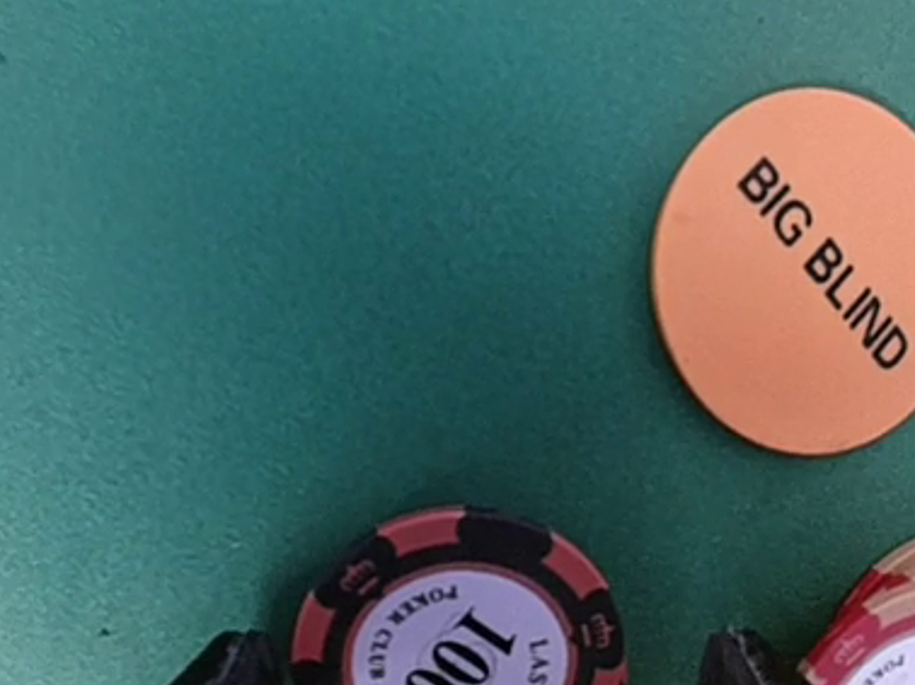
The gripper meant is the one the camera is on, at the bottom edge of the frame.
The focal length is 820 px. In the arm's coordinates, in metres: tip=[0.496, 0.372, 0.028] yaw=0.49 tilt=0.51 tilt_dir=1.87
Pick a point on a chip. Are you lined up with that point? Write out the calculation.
Chip: pixel (458, 674)
Where the gripper would land: (487, 683)
Gap right in the picture ≈ -0.004 m
Gap up in the picture ≈ 0.003 m
Picture right, in the arm's axes = (cos(yaw), sin(yaw)) = (cos(0.49), sin(0.49)) = (0.882, 0.471)
Picture up, in the arm's axes = (-sin(yaw), cos(yaw)) = (-0.471, 0.882)
Move = gap right * picture right + gap up * picture up = -0.004 * (0.882, 0.471) + 0.003 * (-0.471, 0.882) = (-0.005, 0.001) m
Goal = tip + move = (0.496, 0.372) + (-0.005, 0.001) = (0.491, 0.373) m
Length of the move = sqrt((-0.005)^2 + 0.001^2) = 0.005 m
Lined up (within 0.02 m)? 0.005 < 0.02, so yes
